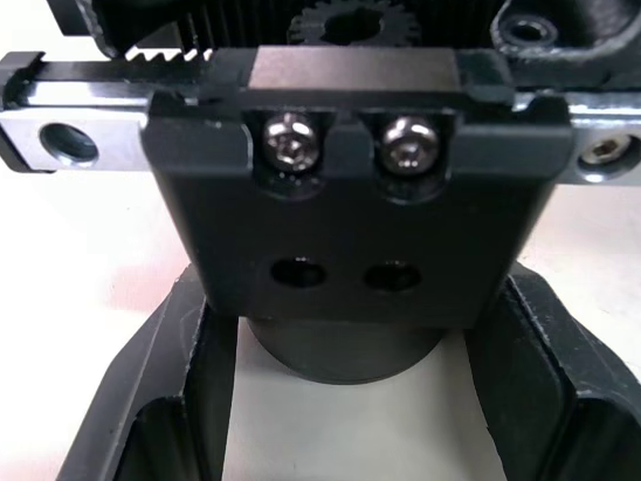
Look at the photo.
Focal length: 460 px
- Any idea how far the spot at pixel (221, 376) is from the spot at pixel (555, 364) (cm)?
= 4.9
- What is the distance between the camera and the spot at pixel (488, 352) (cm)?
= 7.6
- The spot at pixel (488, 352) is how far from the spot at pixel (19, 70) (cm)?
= 8.0
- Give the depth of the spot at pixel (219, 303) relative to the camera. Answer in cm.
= 6.2
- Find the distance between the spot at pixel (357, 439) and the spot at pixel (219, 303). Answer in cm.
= 4.2
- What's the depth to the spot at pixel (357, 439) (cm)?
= 8.6
